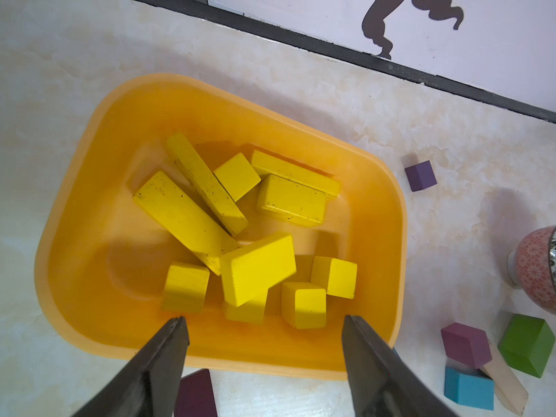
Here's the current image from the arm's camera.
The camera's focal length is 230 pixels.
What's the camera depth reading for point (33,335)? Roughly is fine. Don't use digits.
one hundred fifty-four millimetres
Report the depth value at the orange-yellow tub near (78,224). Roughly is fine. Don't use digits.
one hundred thirty-one millimetres
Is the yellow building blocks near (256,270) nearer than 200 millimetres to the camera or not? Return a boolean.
true
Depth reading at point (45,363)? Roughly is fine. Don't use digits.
one hundred fifty-five millimetres
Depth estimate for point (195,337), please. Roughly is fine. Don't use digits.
one hundred fifty-one millimetres
